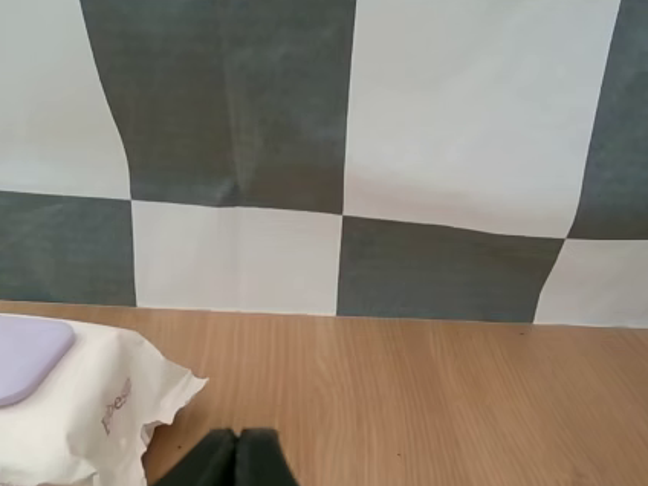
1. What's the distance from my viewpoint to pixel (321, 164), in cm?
Somewhere near 40.6 centimetres.
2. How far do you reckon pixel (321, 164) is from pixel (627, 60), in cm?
Approximately 19.9 centimetres.
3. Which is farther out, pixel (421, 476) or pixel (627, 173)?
That's pixel (627, 173).
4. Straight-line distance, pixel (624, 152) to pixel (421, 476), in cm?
Estimated: 25.4 centimetres.
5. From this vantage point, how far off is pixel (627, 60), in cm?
Maybe 37.3 centimetres.
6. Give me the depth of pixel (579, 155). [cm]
That's 39.6 centimetres.
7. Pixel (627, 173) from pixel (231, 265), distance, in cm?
Roughly 28.5 centimetres in a straight line.
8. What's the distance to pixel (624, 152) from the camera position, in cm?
It's roughly 39.5 centimetres from the lens.
